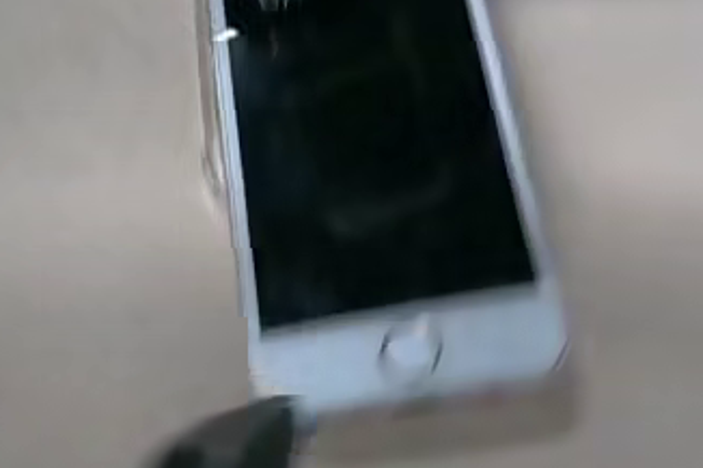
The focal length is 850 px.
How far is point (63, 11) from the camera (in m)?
0.177
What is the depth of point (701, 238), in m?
0.177
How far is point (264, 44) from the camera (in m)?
0.169
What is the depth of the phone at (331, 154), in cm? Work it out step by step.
True size ≈ 5.9 cm
Edge pixels: (218, 176), (514, 119)
Size in the image = √((514 − 218)² + (176 − 119)²) = 301 px
Distance from the camera = focal length × true size ÷ size in the image = 850 × 5.9 ÷ 301 = 16.7 cm
